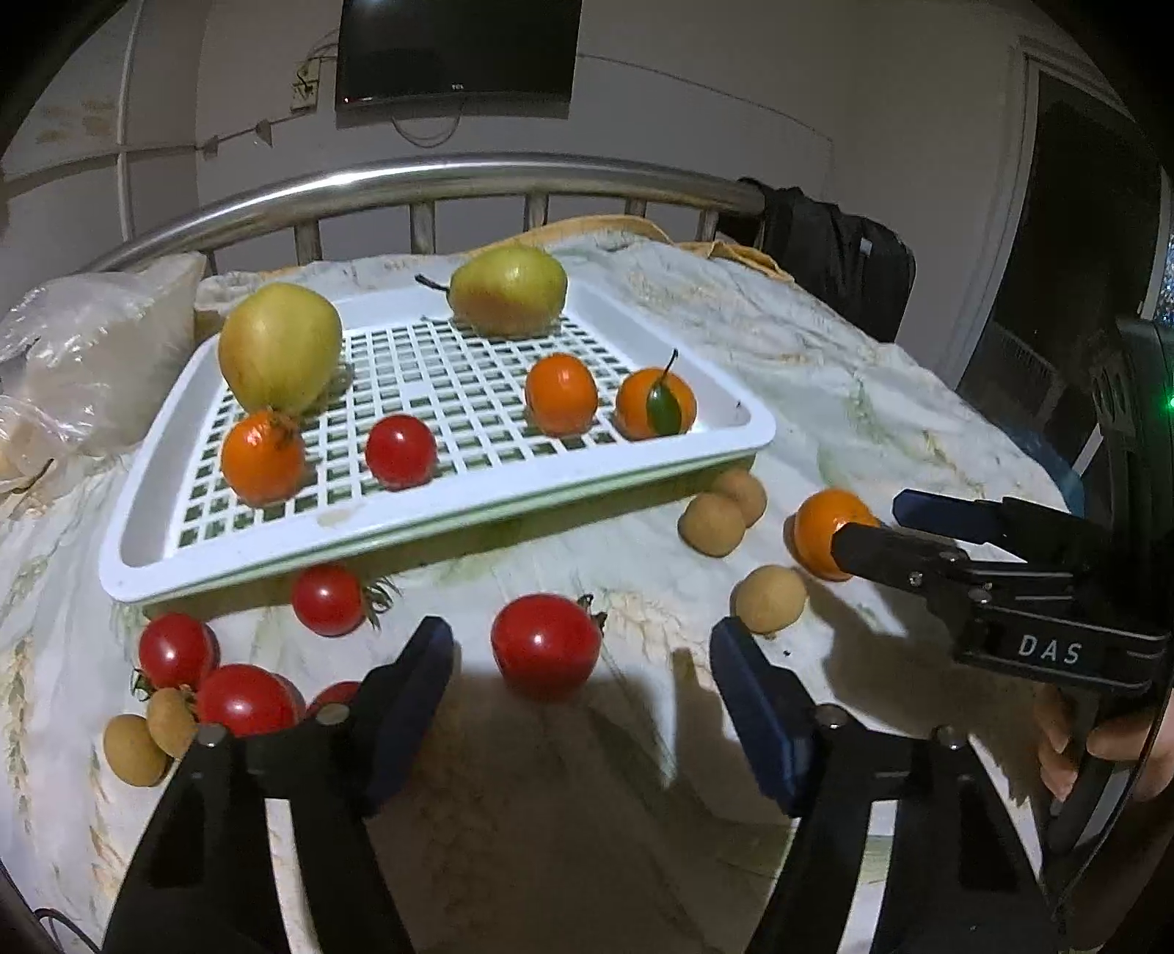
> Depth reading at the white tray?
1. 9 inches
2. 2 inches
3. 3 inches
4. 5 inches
4
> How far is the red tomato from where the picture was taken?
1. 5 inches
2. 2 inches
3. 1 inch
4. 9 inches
1
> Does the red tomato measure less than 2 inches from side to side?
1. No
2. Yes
2
